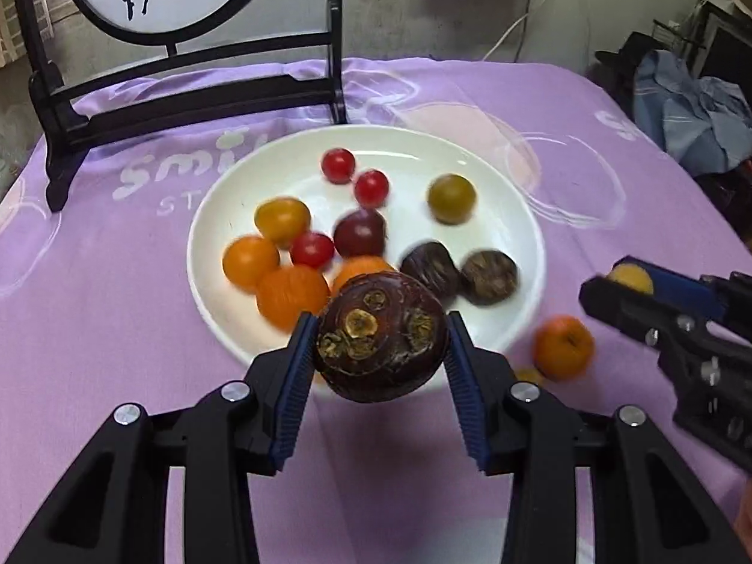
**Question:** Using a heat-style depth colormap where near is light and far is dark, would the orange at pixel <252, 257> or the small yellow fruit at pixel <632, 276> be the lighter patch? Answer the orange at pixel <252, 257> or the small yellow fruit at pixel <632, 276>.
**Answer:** the small yellow fruit

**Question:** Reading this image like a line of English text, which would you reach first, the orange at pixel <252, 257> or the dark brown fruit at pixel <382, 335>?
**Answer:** the orange

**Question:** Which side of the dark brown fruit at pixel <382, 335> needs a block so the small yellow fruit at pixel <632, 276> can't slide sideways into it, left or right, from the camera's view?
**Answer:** right

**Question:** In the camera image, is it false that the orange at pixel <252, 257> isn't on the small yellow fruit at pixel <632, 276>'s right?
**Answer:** no

